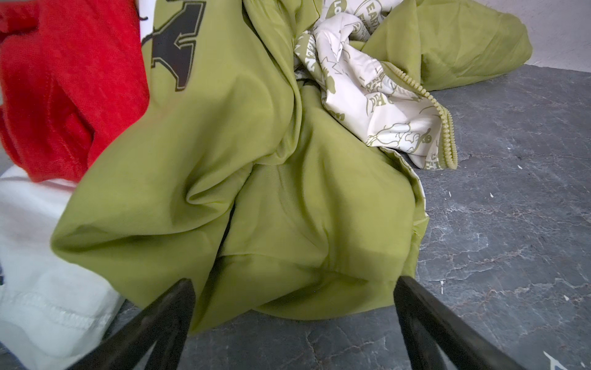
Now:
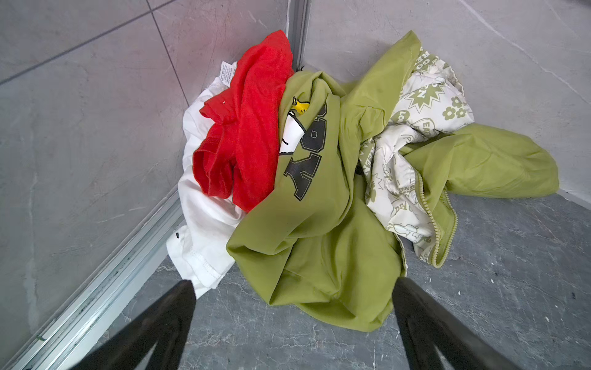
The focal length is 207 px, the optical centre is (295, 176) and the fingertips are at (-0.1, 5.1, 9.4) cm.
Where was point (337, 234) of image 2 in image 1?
[298, 168]
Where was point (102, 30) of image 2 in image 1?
out of view
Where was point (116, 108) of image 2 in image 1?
out of view
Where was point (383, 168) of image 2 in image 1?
[332, 51]
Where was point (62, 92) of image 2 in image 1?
out of view
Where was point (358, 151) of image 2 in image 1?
[289, 38]
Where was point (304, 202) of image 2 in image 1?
[192, 88]
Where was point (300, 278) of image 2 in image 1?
[252, 257]
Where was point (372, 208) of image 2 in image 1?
[336, 107]
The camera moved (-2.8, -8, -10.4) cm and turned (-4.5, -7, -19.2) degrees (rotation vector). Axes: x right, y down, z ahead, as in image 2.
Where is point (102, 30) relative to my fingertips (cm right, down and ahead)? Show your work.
Same point in image 1: out of view, so can't triangulate
Depth ≈ 18.0 cm
Right of the camera ≈ -16.8 cm
Down from the camera ≈ -11.8 cm
Offset = (right, down, depth) - fingertips = (-16.8, -11.8, 18.0) - (-0.1, 5.1, 9.4) = (-16.7, -16.9, 8.6) cm
Would the fingertips close on that exact spot? no
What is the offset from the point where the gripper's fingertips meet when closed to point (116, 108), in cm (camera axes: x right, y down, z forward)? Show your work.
Same point in image 1: out of view, so can't triangulate
Depth ≈ 21.7 cm
Right of the camera ≈ -18.8 cm
Down from the camera ≈ -6.6 cm
Offset = (right, down, depth) - fingertips = (-18.8, -6.6, 21.7) - (-0.1, 5.1, 9.4) = (-18.7, -11.7, 12.3) cm
Would the fingertips close on that exact spot? no
